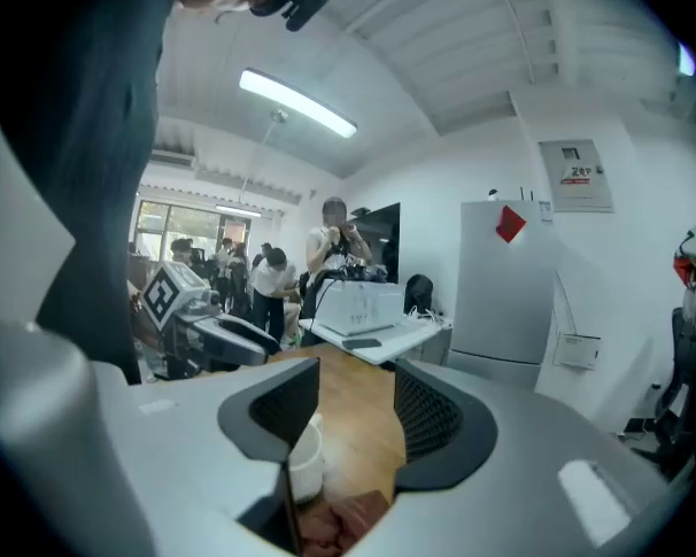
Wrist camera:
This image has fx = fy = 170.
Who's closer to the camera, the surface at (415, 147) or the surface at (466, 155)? surface at (466, 155)
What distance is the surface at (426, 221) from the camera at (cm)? 161
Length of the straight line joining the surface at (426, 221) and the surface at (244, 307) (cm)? 261
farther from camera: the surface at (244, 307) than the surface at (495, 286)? Yes.
